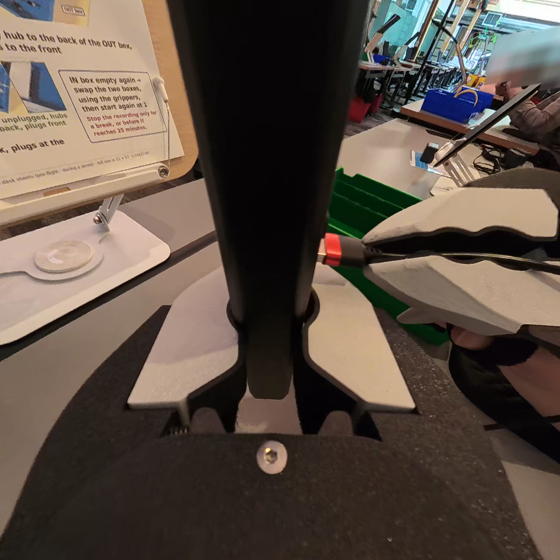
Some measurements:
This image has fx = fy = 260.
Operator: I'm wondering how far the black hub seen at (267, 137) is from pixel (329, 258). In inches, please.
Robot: 2.6
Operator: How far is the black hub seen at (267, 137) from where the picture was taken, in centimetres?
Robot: 3.8
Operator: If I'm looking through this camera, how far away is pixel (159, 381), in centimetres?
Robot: 6.7
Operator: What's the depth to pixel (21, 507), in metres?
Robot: 0.045
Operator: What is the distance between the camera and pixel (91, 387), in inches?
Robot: 2.5
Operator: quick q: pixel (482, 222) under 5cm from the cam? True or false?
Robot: False
